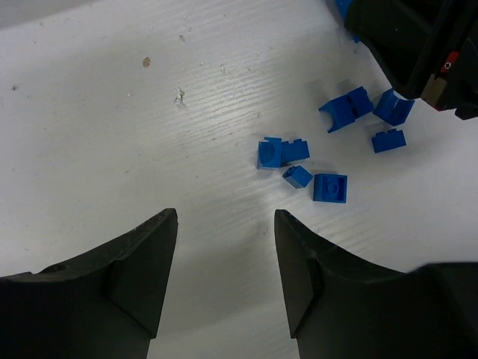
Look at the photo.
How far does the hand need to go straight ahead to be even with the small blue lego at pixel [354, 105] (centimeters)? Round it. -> 6 cm
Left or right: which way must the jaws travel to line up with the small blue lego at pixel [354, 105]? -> right
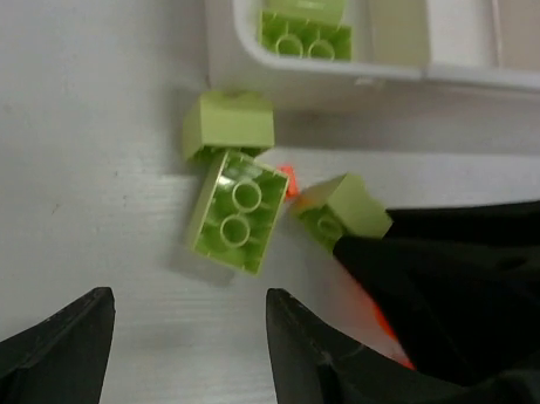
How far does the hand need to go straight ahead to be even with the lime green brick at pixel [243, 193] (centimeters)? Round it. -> 6 cm
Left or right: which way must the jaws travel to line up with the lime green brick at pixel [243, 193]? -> right
